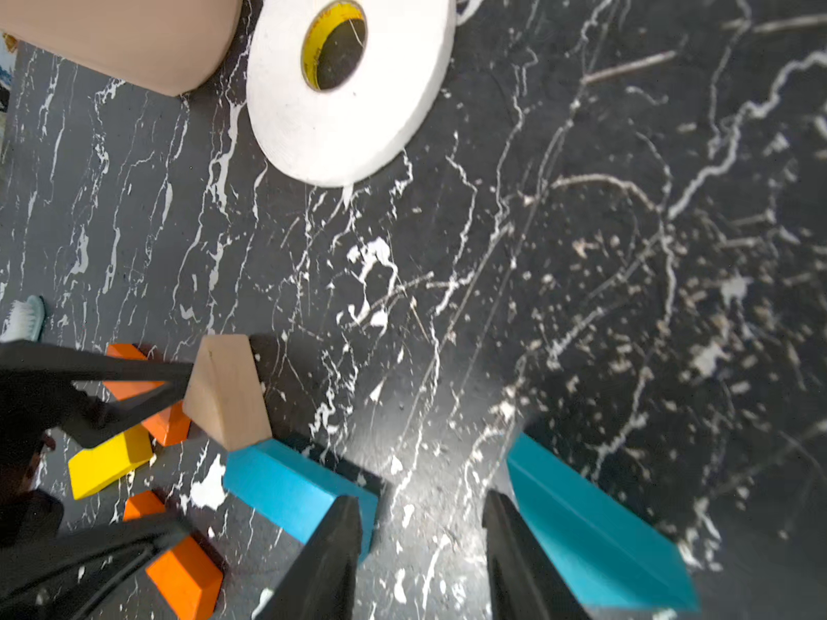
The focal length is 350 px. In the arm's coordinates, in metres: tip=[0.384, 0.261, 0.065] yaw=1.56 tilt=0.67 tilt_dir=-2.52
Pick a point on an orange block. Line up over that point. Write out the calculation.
Orange block: at (166, 424)
Spot straight below the gripper: (480, 452)
Error right in the image ≈ -0.197 m
Error up in the image ≈ -0.008 m (as if seen from straight overhead; perspective puts the point's pixel above the landing spot)
Image right, in the arm's axes = (cos(yaw), sin(yaw)) = (cos(1.56), sin(1.56)) = (0.011, 1.000)
Image up, in the arm's axes = (-sin(yaw), cos(yaw)) = (-1.000, 0.011)
Move = error right * image right + error up * image up = -0.197 * (0.011, 1.000) + (-0.008) * (-1.000, 0.011) = (0.006, -0.197) m
Target = tip + move = (0.384, 0.261) + (0.006, -0.197) = (0.390, 0.064) m
Distance to move = sqrt(0.006^2 + (-0.197)^2) = 0.197 m
Lined up before moving (within 0.02 m)? 0.197 >= 0.02, so no
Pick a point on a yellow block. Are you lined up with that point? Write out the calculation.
Yellow block: at (104, 463)
Spot straight below the gripper: (480, 452)
Error right in the image ≈ -0.274 m
Error up in the image ≈ -0.043 m
Image right, in the arm's axes = (cos(yaw), sin(yaw)) = (cos(1.56), sin(1.56)) = (0.011, 1.000)
Image up, in the arm's axes = (-sin(yaw), cos(yaw)) = (-1.000, 0.011)
Move = error right * image right + error up * image up = -0.274 * (0.011, 1.000) + (-0.043) * (-1.000, 0.011) = (0.040, -0.274) m
Target = tip + move = (0.384, 0.261) + (0.040, -0.274) = (0.424, -0.013) m
Distance to move = sqrt(0.040^2 + (-0.274)^2) = 0.277 m
Lined up (within 0.02 m)? 0.277 >= 0.02, so no
